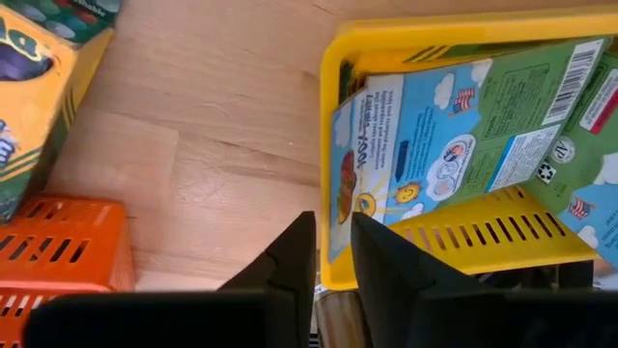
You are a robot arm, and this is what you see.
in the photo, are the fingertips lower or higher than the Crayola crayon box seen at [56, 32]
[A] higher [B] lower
B
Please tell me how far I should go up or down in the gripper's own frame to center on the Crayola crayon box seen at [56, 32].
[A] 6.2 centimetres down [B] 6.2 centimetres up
B
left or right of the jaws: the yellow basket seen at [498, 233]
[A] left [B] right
B
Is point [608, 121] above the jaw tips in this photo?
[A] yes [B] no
A
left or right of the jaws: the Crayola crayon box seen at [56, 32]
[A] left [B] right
A
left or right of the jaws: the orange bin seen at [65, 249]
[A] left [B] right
A
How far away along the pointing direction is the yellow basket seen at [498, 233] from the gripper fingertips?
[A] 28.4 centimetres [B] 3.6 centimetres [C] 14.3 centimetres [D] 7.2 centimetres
B
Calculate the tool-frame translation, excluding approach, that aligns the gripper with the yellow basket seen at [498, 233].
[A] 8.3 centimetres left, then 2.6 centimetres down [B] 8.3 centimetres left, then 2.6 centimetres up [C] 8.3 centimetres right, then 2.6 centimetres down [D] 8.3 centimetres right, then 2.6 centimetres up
C
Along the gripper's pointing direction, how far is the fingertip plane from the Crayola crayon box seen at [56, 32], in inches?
0.3 inches
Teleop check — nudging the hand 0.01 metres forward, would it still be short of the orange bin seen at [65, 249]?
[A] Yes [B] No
A
